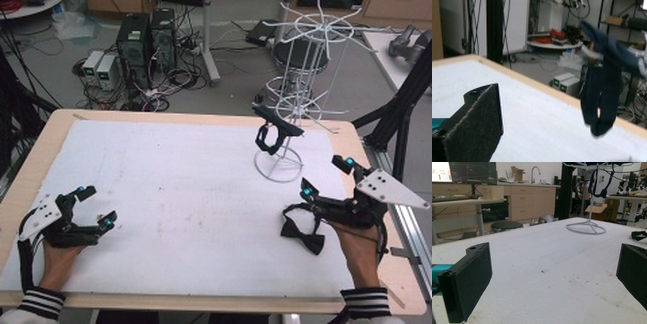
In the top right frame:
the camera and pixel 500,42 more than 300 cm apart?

No.

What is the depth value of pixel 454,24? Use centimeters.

235 cm.

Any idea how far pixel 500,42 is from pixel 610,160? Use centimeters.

132 cm.

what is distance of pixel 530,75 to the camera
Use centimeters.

238 cm.

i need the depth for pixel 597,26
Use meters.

3.40 m.

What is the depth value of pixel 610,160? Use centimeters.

38 cm.

